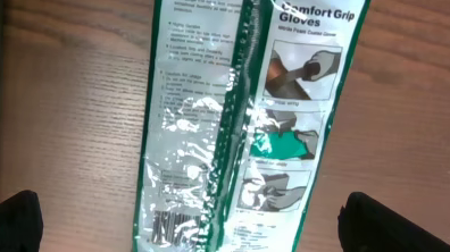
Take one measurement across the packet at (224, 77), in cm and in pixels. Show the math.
Actual size ~ 13.3 cm
Endpoints: (150, 69), (340, 91)
Size in pixels = sqrt((340 - 150)**2 + (91 - 69)**2) = 191 px
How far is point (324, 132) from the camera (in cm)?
26.9
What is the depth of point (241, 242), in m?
0.30
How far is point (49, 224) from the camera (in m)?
0.31
